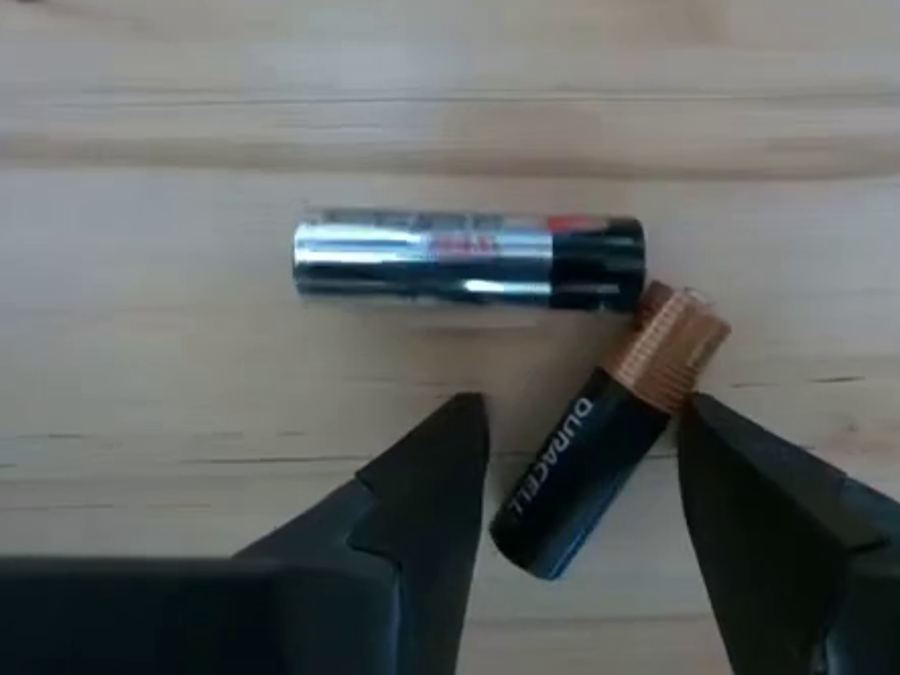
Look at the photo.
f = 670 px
[INFO] the copper-tipped battery at pixel 628,401 - width (m): 0.013
